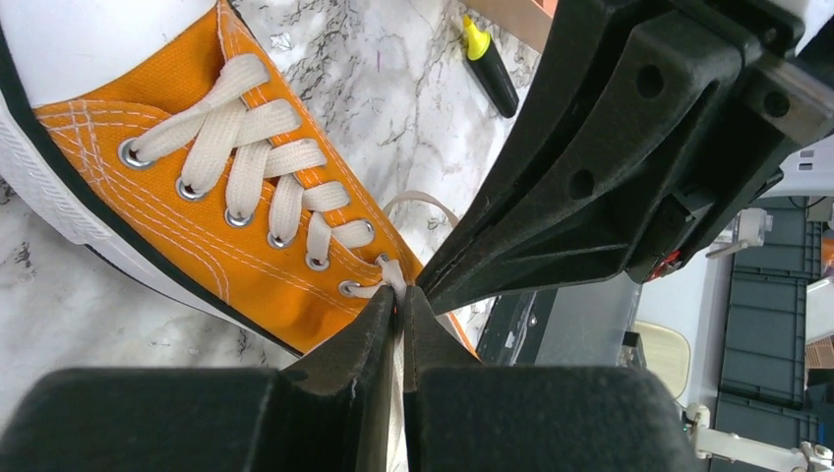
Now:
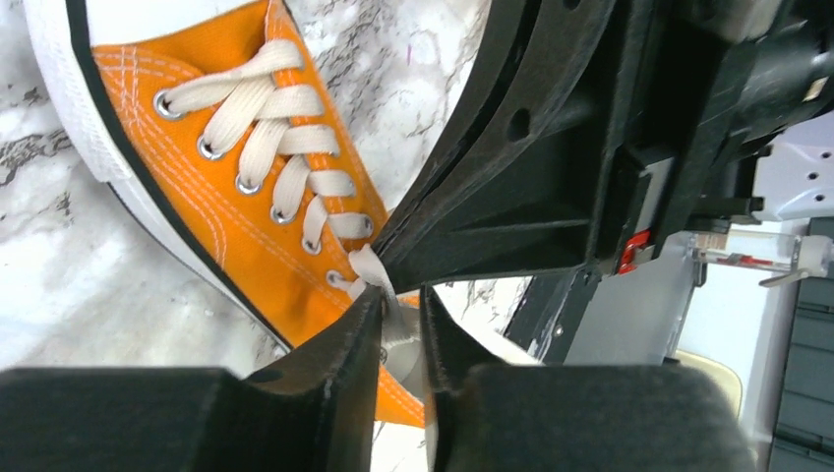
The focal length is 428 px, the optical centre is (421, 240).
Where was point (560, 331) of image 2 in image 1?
[534, 321]
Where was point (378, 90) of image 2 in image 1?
[350, 100]
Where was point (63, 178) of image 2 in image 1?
[19, 228]
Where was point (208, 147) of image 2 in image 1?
[189, 189]
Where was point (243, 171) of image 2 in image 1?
[231, 205]
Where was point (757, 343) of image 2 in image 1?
[702, 307]
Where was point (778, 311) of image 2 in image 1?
[718, 277]
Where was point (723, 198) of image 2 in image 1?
hidden
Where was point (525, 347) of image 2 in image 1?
[501, 340]
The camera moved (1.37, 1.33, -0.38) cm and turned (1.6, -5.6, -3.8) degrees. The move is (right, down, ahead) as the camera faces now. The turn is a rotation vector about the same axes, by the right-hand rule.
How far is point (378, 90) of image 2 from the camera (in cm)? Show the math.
Match in image 1: (350, 100)
Lens distortion: small
Corrected for the turn = (350, 100) rotated by (-1.6, 5.6, 3.8) degrees = (402, 112)
Disparity in x = 402 - 378 = 24 px
Pixels from centre = 402 - 421 = -19 px
Depth = (focal length * move right - pixels from centre * move ahead) / disparity = (428 * 1.37 - (-19) * (-0.38)) / 24 = (586.36 - 7.22) / 24 = 579.14 / 24 = 24.1 cm
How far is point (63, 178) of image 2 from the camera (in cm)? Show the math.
Match in image 1: (19, 228)
Lens distortion: small
Corrected for the turn = (19, 228) rotated by (-1.6, 5.6, 3.8) degrees = (93, 217)
Disparity in y = 217 - 178 = 39 px
Pixels from centre = 217 - 240 = -23 px
Depth = (focal length * move down - pixels from centre * move ahead) / disparity = (428 * 1.33 - (-23) * (-0.38)) / 39 = (569.24 - 8.74) / 39 = 560.5 / 39 = 14.4 cm
